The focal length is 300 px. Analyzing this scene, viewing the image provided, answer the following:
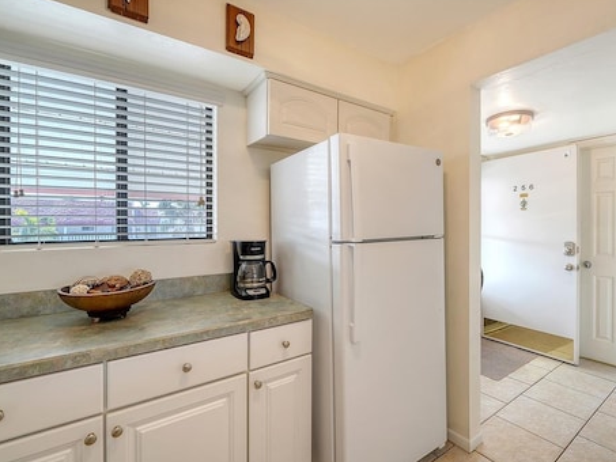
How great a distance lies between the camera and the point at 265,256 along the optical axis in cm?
190

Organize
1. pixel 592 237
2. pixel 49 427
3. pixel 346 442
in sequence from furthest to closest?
pixel 592 237 > pixel 346 442 > pixel 49 427

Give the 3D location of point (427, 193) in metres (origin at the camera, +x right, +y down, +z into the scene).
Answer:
(0.67, -0.21, 1.61)

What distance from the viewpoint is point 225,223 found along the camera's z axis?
1.90 meters

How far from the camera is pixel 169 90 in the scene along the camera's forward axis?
5.79 feet

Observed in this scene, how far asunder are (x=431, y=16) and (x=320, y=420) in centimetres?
225

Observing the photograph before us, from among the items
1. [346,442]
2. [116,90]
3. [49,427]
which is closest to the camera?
[49,427]

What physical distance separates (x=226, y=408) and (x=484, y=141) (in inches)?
125

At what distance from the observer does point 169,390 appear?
46.5 inches

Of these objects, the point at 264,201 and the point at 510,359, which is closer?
the point at 264,201

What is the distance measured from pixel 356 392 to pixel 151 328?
3.04ft

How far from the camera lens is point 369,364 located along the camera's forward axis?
1.42 meters

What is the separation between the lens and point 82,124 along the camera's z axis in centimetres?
161

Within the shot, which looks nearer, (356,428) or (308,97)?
(356,428)

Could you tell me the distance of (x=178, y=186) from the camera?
1.85 metres

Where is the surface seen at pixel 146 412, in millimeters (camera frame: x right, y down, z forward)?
(-572, 653, 1150)

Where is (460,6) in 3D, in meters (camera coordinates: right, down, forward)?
(0.82, -1.20, 1.53)

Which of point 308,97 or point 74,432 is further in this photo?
point 308,97

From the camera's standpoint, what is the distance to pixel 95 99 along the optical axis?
5.38ft

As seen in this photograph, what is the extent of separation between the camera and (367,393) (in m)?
1.41

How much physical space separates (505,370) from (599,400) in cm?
66

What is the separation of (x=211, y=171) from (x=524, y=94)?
2099mm

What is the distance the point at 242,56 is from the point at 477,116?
137 cm
